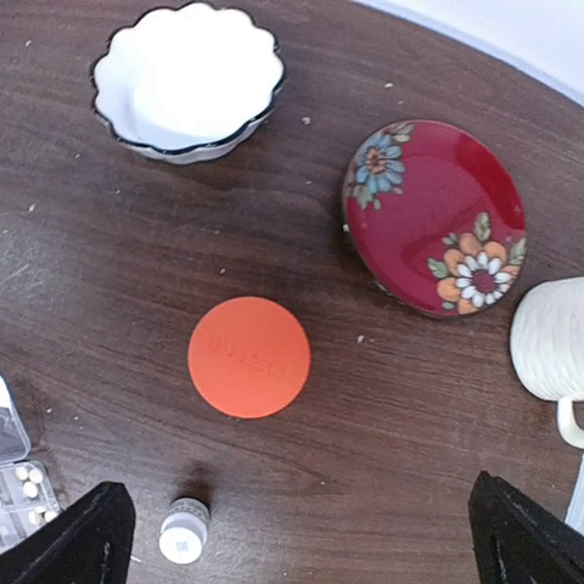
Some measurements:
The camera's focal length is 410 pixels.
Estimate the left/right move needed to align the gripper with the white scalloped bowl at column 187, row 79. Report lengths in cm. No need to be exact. To line the gripper up with the white scalloped bowl at column 187, row 79, it needs to move 9 cm left.
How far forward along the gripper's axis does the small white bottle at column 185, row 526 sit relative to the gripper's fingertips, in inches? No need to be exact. The approach-axis offset between the TCP and the small white bottle at column 185, row 526 is 3 in.
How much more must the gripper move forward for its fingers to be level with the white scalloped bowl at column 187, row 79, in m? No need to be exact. The fingertips would draw level with the white scalloped bowl at column 187, row 79 after a forward move of 0.26 m.
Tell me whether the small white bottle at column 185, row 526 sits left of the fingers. Yes.
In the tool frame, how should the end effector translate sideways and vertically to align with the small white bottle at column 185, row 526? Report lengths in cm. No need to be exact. To line the gripper up with the small white bottle at column 185, row 526 in its own frame, it should move 7 cm left and 13 cm down.
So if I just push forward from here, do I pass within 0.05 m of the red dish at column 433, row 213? No.
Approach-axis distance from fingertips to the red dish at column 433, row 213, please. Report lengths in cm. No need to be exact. Along the gripper's pointing direction, the red dish at column 433, row 213 lies ahead of the fingertips by 24 cm.
